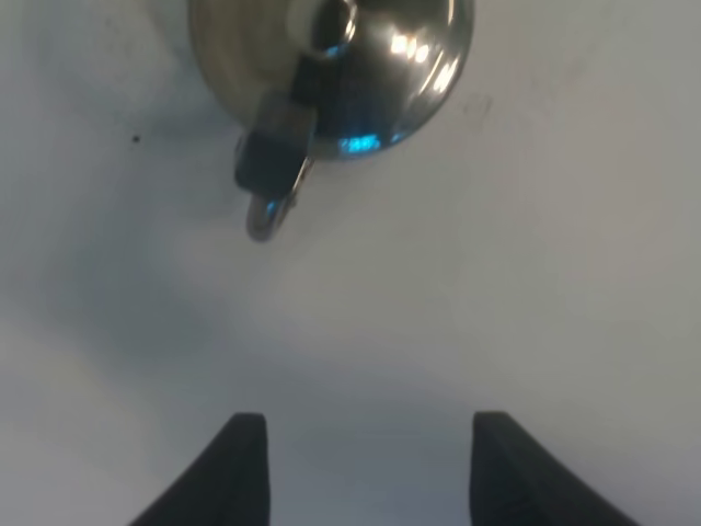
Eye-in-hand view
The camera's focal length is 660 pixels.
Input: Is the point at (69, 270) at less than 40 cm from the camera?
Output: Yes.
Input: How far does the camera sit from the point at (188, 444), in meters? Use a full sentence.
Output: The distance from the camera to the point at (188, 444) is 0.323 m.
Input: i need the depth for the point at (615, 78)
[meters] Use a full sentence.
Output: The point at (615, 78) lies at roughly 0.265 m from the camera.
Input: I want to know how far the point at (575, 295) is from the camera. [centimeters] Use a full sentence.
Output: From the viewpoint of this photo, the point at (575, 295) is 29.9 cm away.
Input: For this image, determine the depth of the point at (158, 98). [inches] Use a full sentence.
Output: From the lens, the point at (158, 98) is about 10.4 in away.
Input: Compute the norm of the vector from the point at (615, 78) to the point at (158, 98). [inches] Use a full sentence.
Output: A straight line from the point at (615, 78) to the point at (158, 98) would be 7.1 in long.
